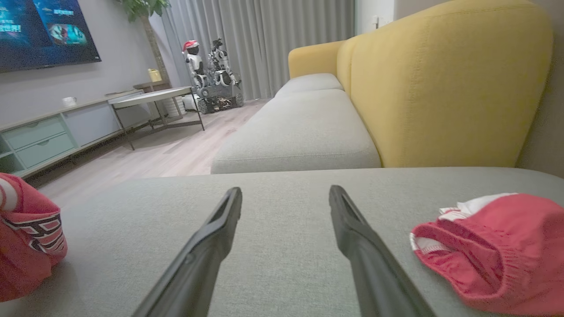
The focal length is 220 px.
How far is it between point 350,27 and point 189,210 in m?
3.723

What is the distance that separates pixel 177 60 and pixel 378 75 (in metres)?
4.042

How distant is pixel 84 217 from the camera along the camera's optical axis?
451 mm

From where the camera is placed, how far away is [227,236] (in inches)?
3.29

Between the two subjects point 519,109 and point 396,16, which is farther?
point 396,16

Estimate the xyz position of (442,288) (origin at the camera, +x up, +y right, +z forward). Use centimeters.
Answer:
(-11.6, 16.5, 21.7)

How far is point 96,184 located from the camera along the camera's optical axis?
5.039ft

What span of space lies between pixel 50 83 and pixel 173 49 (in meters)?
2.153

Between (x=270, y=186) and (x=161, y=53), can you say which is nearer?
(x=270, y=186)

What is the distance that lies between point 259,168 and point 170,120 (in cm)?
289.6

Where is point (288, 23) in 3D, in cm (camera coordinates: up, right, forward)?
(230.5, 10.0, 322.2)

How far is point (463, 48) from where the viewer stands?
1.400 ft

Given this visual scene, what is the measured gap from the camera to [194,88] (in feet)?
11.986

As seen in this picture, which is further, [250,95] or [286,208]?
[250,95]

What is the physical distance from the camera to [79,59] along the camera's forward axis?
2155 mm

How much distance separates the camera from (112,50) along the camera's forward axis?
2.593m

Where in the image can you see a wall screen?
(44,30)

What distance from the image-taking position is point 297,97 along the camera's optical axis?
1338 mm
